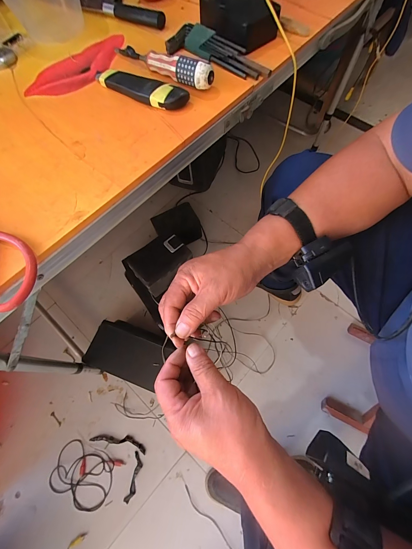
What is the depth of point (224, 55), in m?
0.37
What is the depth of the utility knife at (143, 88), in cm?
35.9
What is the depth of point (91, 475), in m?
0.61
